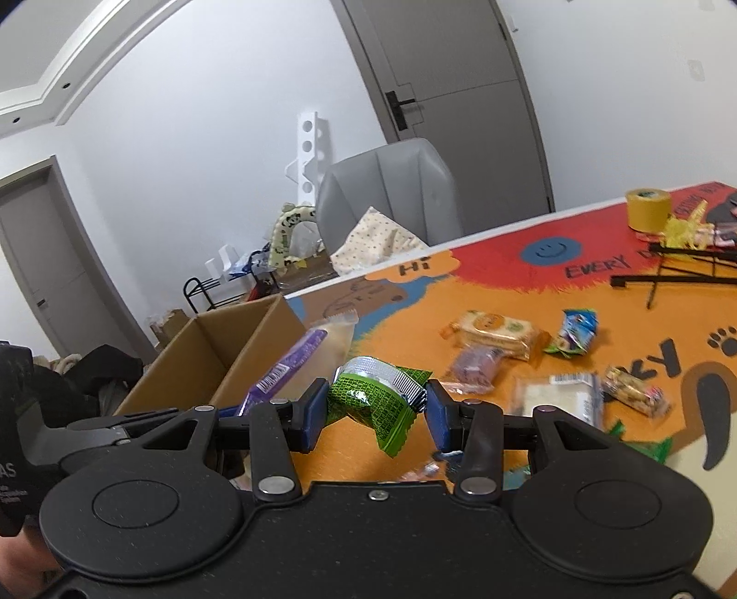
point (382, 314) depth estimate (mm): 467
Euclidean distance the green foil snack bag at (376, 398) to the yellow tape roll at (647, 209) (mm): 490
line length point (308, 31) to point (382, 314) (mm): 1855
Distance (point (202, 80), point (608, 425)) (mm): 2356
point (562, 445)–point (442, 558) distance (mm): 45
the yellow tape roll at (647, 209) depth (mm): 371
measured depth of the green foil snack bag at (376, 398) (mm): 127
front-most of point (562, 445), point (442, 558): point (442, 558)
